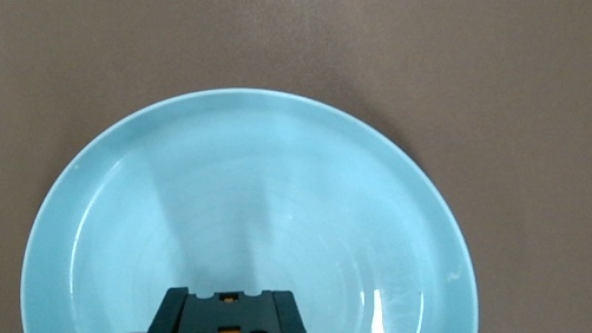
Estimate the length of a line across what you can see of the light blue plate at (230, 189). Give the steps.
True size ≈ 16.9 cm
Edge pixels: (36, 219), (464, 241)
Size in pixels = √((464 − 36)² + (241 − 219)²) = 429 px
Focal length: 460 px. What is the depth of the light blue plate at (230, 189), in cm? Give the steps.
Depth = focal length × true size / size in pixels = 460 × 16.9 / 429 = 18.1 cm
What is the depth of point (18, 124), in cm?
20.0
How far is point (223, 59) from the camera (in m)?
0.189
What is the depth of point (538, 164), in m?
0.186
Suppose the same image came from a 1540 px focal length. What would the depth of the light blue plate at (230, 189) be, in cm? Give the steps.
Depth = focal length × true size / size in pixels = 1540 × 16.9 / 429 = 60.7 cm
